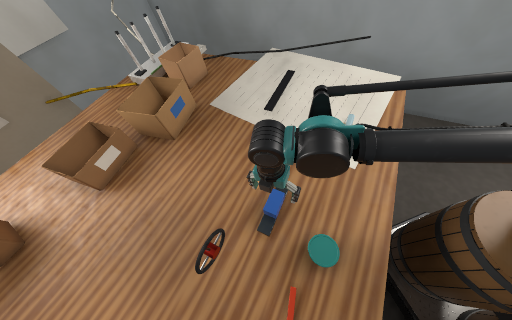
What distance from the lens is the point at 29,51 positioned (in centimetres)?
142.6

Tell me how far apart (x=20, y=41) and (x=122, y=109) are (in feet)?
4.36

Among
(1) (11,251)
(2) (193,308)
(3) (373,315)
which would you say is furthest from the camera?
(1) (11,251)

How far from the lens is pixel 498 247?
552mm

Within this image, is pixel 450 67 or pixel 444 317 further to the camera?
pixel 450 67

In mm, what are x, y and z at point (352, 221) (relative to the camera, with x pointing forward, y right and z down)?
(642, 345, 220)

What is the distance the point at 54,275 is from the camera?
67.2cm

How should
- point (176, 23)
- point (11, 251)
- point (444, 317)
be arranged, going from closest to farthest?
point (11, 251) < point (444, 317) < point (176, 23)

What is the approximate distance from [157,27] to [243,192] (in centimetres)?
260.6

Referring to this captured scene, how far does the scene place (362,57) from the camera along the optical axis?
1.57 meters

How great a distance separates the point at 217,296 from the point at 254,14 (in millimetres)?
2104

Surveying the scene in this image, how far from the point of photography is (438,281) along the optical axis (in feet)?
2.44

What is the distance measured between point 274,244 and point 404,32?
5.755 feet

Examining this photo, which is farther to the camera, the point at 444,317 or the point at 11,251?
the point at 444,317

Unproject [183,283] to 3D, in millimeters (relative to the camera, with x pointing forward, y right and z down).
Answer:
(605, -244, 416)

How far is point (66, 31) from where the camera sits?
157.0 cm

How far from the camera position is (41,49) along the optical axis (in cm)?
147.7

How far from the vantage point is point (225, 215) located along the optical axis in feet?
2.33

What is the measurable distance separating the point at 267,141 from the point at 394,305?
1397 mm

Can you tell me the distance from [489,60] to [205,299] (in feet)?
7.30

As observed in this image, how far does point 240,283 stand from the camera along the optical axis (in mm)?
585

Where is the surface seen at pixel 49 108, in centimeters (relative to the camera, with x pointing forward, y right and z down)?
(134.3, -154.5, -38.5)

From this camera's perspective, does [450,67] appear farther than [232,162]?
Yes
